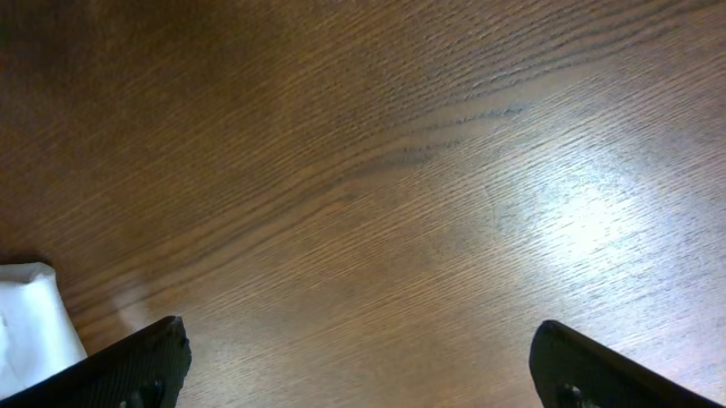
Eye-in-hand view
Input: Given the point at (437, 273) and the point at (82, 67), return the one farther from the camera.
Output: That would be the point at (437, 273).
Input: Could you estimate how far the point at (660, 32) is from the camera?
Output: Maybe 17.3 centimeters.
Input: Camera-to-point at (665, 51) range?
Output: Its depth is about 17.6 centimeters.
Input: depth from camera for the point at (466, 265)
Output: 22.3 centimeters from the camera.
